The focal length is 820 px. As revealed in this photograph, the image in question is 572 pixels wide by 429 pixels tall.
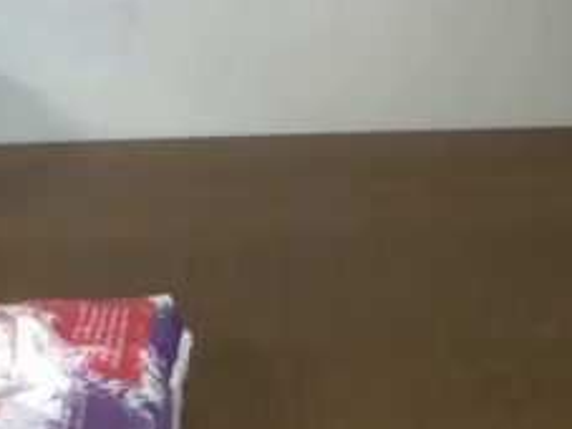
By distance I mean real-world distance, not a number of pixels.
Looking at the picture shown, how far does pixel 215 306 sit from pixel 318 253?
76 mm

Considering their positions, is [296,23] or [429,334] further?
[296,23]

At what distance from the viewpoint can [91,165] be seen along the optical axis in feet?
1.96

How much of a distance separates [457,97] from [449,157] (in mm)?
60

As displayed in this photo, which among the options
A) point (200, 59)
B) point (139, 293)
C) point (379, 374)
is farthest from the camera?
point (200, 59)

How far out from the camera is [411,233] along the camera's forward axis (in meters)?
0.50

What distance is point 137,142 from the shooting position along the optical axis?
627 mm

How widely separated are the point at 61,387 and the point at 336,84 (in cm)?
38.2

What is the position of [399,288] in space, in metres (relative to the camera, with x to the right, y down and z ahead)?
(0.062, 0.040, 0.443)

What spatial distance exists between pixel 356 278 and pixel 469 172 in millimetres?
160

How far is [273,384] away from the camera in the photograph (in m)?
0.38

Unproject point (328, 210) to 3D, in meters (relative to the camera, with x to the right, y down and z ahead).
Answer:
(0.028, -0.002, 0.524)

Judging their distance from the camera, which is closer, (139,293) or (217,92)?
(139,293)

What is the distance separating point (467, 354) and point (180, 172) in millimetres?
266

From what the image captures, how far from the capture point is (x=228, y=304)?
0.43m

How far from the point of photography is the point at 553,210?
0.52m

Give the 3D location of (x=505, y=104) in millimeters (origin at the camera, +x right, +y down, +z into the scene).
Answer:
(170, -85, 630)

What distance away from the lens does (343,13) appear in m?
0.59

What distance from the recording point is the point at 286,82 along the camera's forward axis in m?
0.61

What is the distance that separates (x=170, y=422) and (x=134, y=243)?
0.21m

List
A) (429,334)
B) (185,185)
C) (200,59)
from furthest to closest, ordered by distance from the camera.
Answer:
(200,59) > (185,185) > (429,334)

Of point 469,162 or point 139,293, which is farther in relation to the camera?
point 469,162

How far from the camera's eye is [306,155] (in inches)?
23.67
